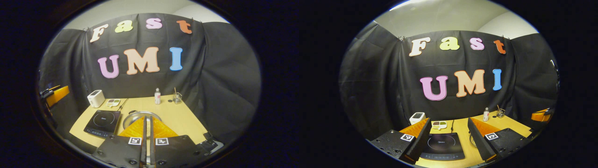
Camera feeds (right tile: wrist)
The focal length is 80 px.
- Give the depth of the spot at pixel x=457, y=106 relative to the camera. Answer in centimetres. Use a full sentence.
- The spot at pixel x=457, y=106 has a depth from the camera of 77 centimetres.
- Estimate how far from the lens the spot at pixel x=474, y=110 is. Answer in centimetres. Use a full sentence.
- The camera sees the spot at pixel x=474, y=110 at a depth of 79 centimetres.
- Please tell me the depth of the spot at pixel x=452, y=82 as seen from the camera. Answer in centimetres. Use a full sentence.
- The range from the camera to the spot at pixel x=452, y=82 is 75 centimetres.
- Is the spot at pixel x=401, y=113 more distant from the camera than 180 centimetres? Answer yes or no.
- No.
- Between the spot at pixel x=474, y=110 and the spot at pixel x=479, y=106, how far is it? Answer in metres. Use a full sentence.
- As the crow flies, the spot at pixel x=479, y=106 to the spot at pixel x=474, y=110 is 0.08 metres.
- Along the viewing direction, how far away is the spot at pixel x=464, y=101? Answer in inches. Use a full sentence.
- The camera sees the spot at pixel x=464, y=101 at a depth of 30 inches.
